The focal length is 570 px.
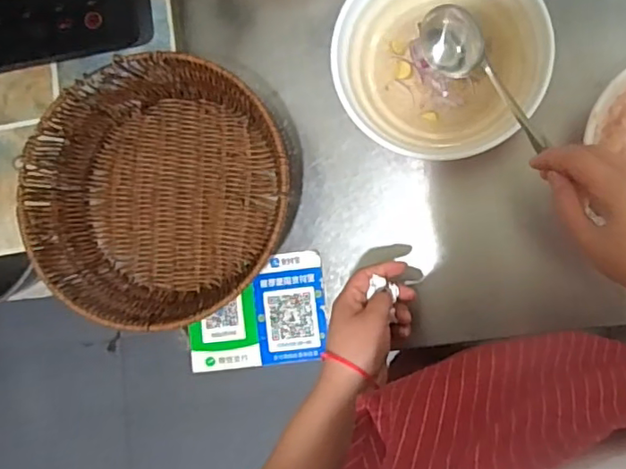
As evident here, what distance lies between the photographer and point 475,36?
1.720ft

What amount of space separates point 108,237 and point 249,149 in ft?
0.638

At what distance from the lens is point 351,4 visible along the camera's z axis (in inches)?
21.03

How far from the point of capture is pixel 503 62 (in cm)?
55.0

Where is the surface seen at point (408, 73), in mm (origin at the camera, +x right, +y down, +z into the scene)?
(103, -172, 589)

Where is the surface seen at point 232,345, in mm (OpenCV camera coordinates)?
(-87, 123, 675)

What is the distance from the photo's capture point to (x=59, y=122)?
650 mm

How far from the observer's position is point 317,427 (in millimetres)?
469

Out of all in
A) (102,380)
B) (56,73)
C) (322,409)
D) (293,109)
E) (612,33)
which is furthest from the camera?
(102,380)

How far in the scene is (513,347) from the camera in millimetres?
361

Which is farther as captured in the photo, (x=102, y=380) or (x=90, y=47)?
(x=102, y=380)

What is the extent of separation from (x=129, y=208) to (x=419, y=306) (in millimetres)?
358

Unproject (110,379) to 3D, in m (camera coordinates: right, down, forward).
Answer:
(-0.497, 0.359, 1.560)

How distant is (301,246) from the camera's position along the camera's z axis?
25.60 inches

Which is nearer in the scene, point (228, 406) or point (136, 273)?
point (136, 273)

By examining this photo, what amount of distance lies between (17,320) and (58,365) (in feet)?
0.509

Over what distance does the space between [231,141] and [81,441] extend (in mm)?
1233

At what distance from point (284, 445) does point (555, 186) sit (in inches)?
11.49

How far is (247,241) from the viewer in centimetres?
66.4

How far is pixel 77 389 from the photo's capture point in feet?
5.267

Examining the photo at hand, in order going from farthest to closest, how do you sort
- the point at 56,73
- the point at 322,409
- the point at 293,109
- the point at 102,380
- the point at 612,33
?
the point at 102,380
the point at 56,73
the point at 293,109
the point at 612,33
the point at 322,409

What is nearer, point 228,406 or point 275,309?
point 275,309

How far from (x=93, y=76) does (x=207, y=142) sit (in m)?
0.133
